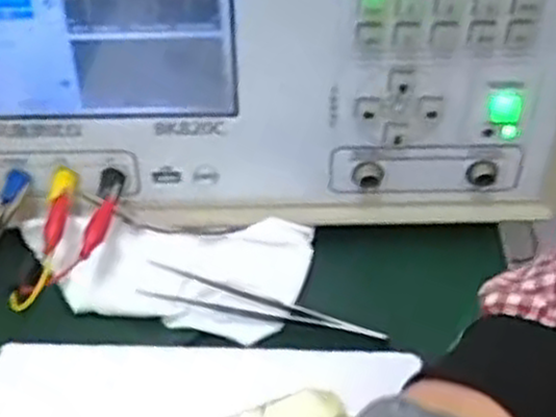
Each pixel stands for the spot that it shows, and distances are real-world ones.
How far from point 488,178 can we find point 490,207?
18 mm

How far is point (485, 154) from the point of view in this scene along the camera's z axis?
0.419 meters

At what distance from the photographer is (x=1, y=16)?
0.369 metres

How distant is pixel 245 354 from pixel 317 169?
0.162 meters

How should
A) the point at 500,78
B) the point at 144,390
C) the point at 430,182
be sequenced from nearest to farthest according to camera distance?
the point at 144,390 → the point at 500,78 → the point at 430,182

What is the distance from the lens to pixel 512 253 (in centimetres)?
51.0

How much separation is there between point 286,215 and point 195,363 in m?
0.105

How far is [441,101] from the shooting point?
40.0 centimetres

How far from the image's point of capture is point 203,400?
0.349 m

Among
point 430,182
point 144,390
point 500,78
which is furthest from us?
point 430,182

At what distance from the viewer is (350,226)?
0.439 m

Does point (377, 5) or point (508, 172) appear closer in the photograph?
point (377, 5)

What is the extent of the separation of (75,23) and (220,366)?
170 millimetres

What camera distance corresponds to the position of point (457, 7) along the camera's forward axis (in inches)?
14.53

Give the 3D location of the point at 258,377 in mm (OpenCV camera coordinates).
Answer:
(-9, 75, 360)

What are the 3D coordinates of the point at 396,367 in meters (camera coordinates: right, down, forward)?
(0.053, 0.072, 0.369)

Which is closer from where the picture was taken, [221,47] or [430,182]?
[221,47]

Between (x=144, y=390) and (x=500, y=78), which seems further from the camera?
(x=500, y=78)

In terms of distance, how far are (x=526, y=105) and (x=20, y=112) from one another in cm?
24.8

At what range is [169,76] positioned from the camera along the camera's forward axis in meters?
0.389

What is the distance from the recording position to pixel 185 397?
34.9 centimetres

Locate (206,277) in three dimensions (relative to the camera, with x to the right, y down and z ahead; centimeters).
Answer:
(-3.6, 3.5, 41.0)

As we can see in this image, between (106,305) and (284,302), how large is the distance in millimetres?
89
